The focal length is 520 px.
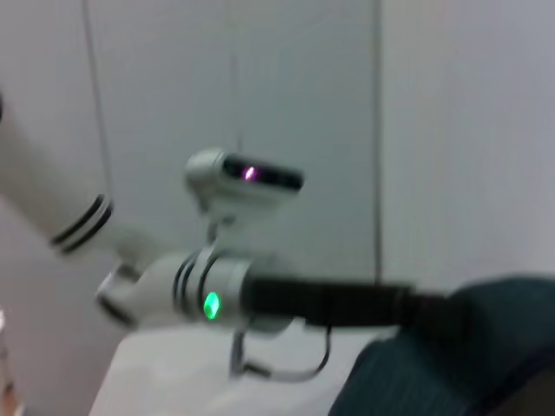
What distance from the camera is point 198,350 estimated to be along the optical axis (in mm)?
605

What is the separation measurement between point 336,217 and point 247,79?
0.43 meters

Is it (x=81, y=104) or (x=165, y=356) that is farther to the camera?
(x=81, y=104)

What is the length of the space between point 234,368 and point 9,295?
3.256ft

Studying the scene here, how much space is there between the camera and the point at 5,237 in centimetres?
128.0

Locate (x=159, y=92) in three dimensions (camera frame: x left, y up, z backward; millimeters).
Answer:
(309, 294, -1314)

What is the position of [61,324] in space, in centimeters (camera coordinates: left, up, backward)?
(56.6, -29.3, -135.2)

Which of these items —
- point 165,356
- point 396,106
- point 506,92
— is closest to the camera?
point 165,356

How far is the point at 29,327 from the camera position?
1.35 metres

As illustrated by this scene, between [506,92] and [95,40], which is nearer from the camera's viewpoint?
[506,92]

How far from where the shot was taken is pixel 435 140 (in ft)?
3.34

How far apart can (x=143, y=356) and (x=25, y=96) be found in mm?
975

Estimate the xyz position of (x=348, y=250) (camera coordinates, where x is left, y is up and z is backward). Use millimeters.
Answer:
(-180, -111, -1453)

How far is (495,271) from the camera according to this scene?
0.86 m

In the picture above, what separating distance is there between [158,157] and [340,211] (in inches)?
19.69

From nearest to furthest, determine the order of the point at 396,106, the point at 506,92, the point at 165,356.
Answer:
1. the point at 165,356
2. the point at 506,92
3. the point at 396,106

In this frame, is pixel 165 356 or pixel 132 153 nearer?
pixel 165 356

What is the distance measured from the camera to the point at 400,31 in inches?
43.74

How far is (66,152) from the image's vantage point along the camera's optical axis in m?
1.36

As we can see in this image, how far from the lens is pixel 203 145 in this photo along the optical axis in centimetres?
135.1

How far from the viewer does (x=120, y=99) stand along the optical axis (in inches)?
52.01

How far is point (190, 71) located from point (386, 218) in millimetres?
621

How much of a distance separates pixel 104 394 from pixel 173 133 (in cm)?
90.0
